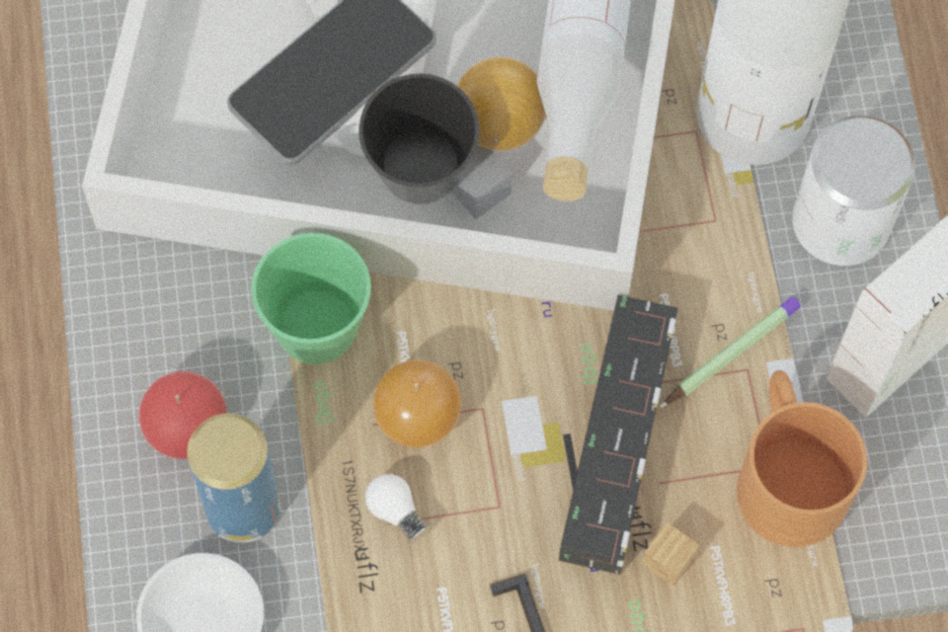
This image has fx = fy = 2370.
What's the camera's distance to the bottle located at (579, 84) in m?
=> 1.69 metres
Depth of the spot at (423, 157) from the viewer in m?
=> 1.75 metres
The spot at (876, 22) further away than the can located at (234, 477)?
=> yes
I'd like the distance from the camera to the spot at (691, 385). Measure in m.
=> 1.72 metres
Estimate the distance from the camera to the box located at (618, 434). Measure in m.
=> 1.68 metres
